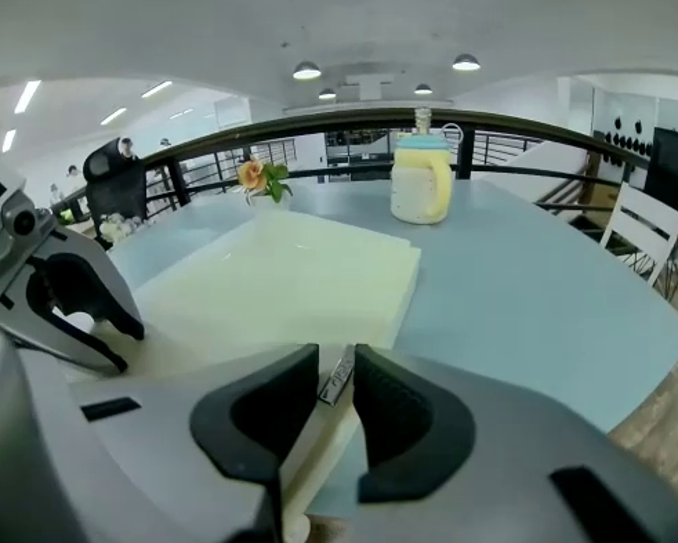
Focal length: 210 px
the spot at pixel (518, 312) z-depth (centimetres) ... 19.3
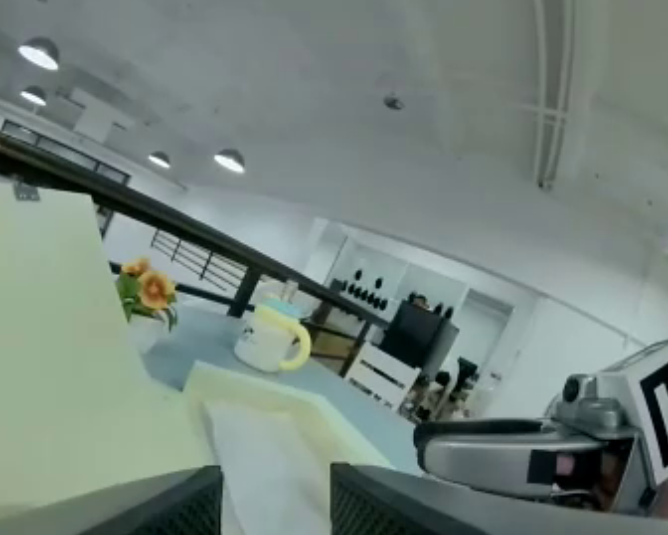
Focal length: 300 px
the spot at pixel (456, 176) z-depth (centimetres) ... 403.8
